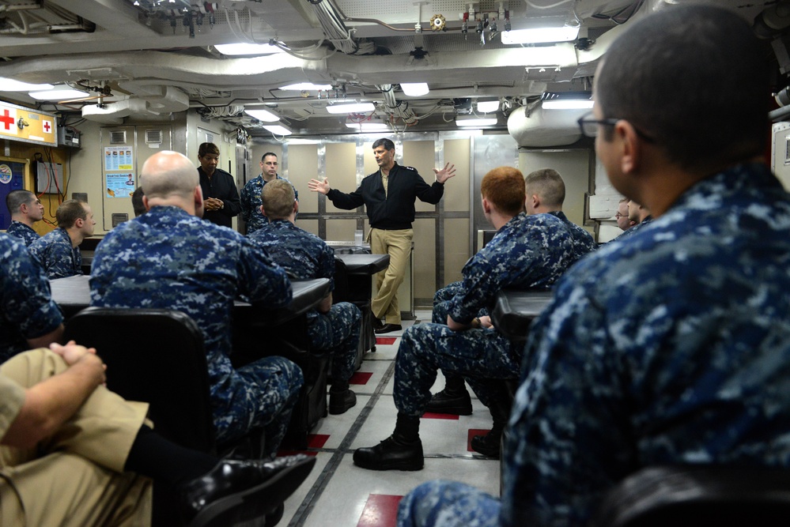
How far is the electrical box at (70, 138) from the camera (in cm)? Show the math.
Edge pixels: (57, 136), (80, 136)
Real size ≈ 29.4 cm
Size in the image = 80 - 57 = 23 px
Focal length ≈ 550 px
Distance from the camera = focal length × real size / size in the image = 550 × 29.4 / 23 = 703.0 cm
